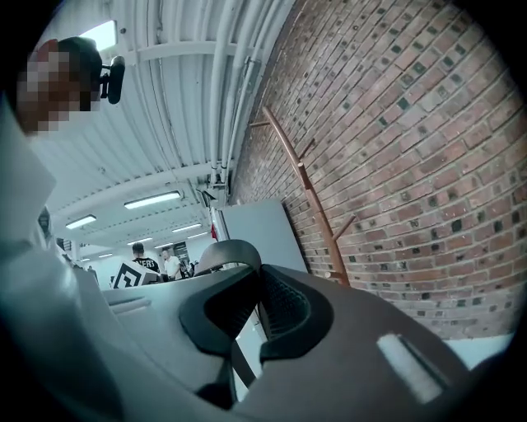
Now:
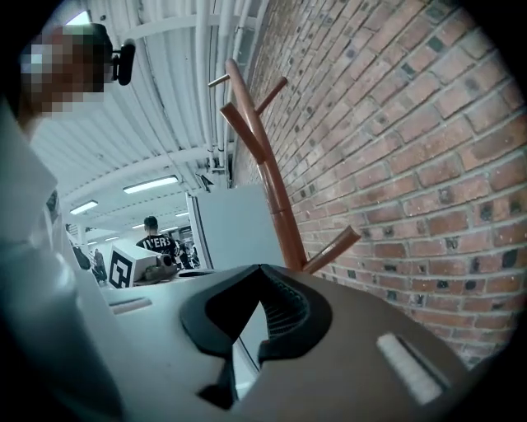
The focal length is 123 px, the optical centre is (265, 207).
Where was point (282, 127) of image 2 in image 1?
[289, 153]
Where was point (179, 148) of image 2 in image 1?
[182, 165]
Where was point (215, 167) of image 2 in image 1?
[216, 183]
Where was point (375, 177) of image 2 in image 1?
[360, 190]
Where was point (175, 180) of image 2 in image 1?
[178, 195]
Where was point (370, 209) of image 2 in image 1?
[359, 210]
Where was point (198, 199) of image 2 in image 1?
[223, 213]
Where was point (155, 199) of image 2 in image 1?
[152, 215]
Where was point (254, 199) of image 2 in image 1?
[269, 211]
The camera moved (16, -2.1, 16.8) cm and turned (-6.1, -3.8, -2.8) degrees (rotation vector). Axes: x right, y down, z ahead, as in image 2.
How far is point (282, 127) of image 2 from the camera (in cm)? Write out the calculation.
Match in image 1: (289, 153)
Lens distortion: too large to triangulate
Depth: about 63.4 cm
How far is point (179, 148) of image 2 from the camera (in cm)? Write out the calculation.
Match in image 1: (182, 165)
Lens distortion: too large to triangulate
Depth: about 189.5 cm
